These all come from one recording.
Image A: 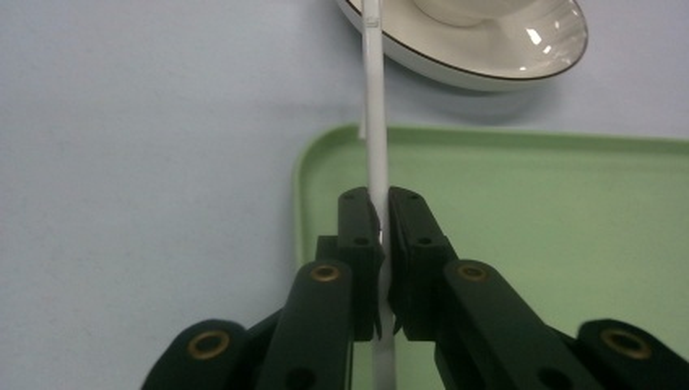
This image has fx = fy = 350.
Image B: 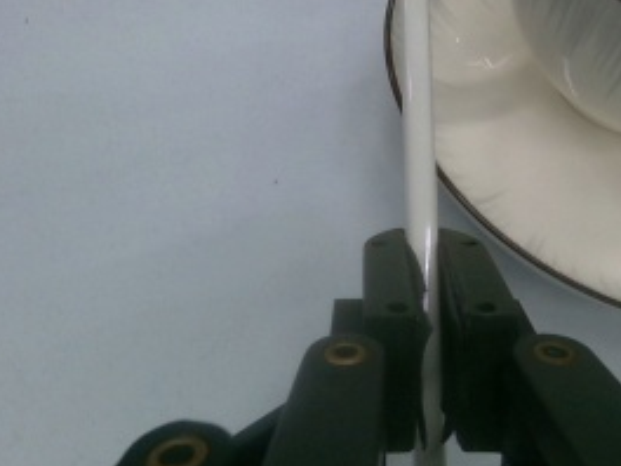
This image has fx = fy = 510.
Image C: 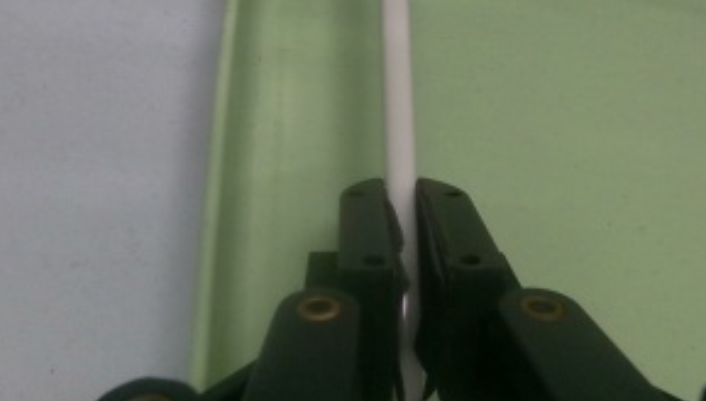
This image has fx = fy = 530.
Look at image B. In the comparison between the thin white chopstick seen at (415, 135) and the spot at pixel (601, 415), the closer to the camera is the spot at pixel (601, 415).
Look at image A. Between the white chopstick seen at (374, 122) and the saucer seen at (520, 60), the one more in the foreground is the white chopstick.
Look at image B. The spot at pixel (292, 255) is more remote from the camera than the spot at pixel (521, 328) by 0.087 meters.
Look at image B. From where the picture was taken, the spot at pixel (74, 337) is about 0.151 meters away.
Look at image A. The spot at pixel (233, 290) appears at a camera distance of 0.132 meters.
